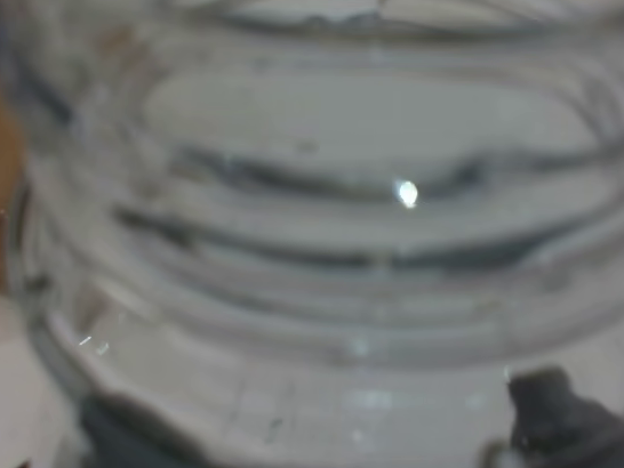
Looking at this photo, what's the depth of the spot at pixel (16, 347), in centimetres? Answer: I'd estimate 21.1 cm.
What's the depth of the spot at pixel (2, 268) in this frame, in centimetres? Answer: About 22.3 cm from the camera.
What's the z-distance of the spot at pixel (34, 371) from the camera, in centimetres? Answer: I'd estimate 20.5 cm.
Are the camera and the spot at pixel (15, 449) less than 10 cm apart? Answer: No
Estimate the distance from the camera to the spot at pixel (28, 418). I need it in centimetres. Answer: The depth is 19.5 cm.
